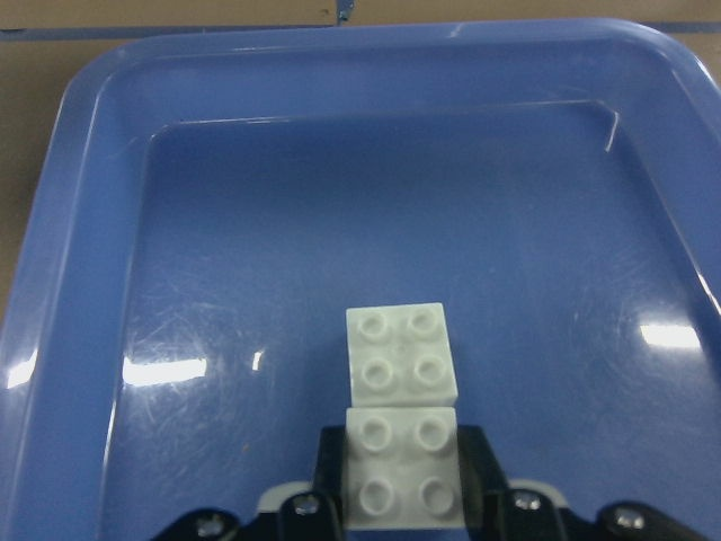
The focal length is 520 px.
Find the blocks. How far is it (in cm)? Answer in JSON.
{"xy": [402, 353], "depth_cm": 16.0}
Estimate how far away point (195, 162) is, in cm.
22.7
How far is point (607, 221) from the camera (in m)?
0.215
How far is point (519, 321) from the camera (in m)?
0.191
